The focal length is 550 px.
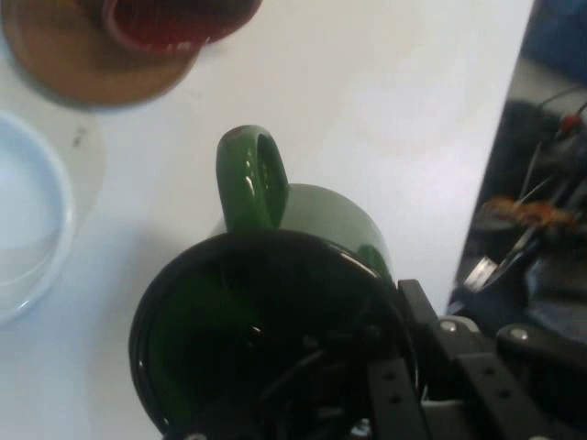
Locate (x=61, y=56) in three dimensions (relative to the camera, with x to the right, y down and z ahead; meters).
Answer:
(-0.167, -0.117, 0.403)

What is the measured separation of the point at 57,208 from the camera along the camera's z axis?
1.302 ft

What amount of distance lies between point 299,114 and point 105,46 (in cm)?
15.0

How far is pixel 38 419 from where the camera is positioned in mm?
400

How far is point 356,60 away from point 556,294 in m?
0.33

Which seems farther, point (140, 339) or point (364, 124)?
point (364, 124)

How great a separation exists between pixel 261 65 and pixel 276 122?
46 millimetres

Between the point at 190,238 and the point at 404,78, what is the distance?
0.681 ft

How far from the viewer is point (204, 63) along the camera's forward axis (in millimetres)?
425

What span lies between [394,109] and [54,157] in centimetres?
25.2

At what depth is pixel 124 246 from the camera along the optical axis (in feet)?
1.34

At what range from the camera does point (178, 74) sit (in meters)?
0.42

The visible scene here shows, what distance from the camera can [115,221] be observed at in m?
0.41

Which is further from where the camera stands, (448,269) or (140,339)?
(448,269)

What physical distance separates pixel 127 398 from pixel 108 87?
0.23 meters

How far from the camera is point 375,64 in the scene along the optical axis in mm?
435

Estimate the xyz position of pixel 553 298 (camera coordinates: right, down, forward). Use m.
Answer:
(0.265, 0.081, 0.573)

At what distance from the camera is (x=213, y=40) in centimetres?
39.3

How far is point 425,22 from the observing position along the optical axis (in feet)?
1.45

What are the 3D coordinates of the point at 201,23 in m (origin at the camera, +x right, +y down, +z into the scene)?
(-0.064, -0.134, 0.382)
